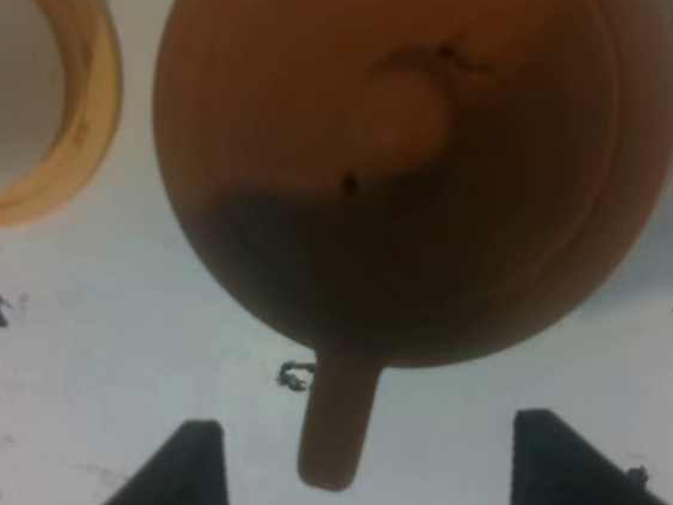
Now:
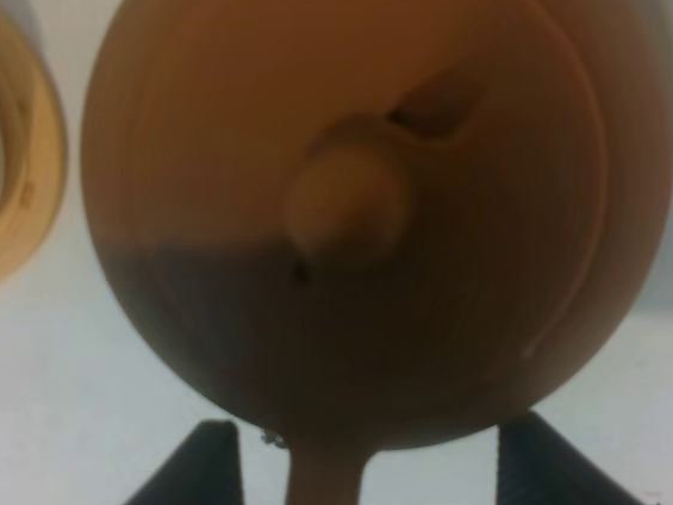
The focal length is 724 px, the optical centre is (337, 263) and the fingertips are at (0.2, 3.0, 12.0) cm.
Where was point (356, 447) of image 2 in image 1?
[374, 356]
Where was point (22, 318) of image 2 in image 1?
[62, 250]
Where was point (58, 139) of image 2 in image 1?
[115, 83]
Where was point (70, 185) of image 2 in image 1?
[124, 124]
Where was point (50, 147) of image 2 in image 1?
[107, 89]
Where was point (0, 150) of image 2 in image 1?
[62, 91]
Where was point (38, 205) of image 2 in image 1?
[90, 143]
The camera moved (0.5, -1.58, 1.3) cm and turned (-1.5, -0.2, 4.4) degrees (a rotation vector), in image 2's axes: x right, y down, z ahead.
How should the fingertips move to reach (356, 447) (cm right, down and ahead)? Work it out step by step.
Match in image 1: (374, 356)
Lens distortion: small
With the camera's turn undone = (374, 356) rotated by (1.5, 0.2, -4.4) degrees = (383, 334)
Disparity in y = 334 - 447 = -113 px
Pixels from centre = 334 - 263 = 71 px
Depth = (focal length * move down - pixels from centre * move ahead) / disparity = (724 * (-1.58) - 71 * 1.3) / (-113) = (-1143.92 - 92.3) / (-113) = -1236.22 / (-113) = 10.9 cm
Right of the camera = (x - centre x) * depth / focal length = (356 - 337) * 10.9 / 724 = 0.3 cm
Down from the camera = (y - centre y) * depth / focal length = (447 - 263) * 10.9 / 724 = 2.8 cm
From the fingertips = (right, down, depth) - fingertips = (0.3, 2.8, 10.9) - (0.2, 3.0, 12.0) = (0.1, -0.2, -1.1) cm
Between the fingers? yes
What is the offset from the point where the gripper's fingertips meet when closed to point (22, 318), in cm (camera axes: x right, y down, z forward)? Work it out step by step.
Match in image 1: (62, 250)
Lens distortion: small
With the camera's turn undone = (62, 250) rotated by (1.5, 0.2, -4.4) degrees = (64, 252)
Disparity in y = 252 - 318 = -66 px
Pixels from centre = 252 - 263 = -11 px
Depth = (focal length * move down - pixels from centre * move ahead) / disparity = (724 * (-1.58) - (-11) * 1.3) / (-66) = (-1143.92 - (-14.3)) / (-66) = -1129.62 / (-66) = 17.1 cm
Right of the camera = (x - centre x) * depth / focal length = (22 - 337) * 17.1 / 724 = -7.4 cm
Down from the camera = (y - centre y) * depth / focal length = (318 - 263) * 17.1 / 724 = 1.3 cm
From the fingertips = (right, down, depth) - fingertips = (-7.4, 1.3, 17.1) - (0.2, 3.0, 12.0) = (-7.6, -1.7, 5.1) cm
Between the fingers? no
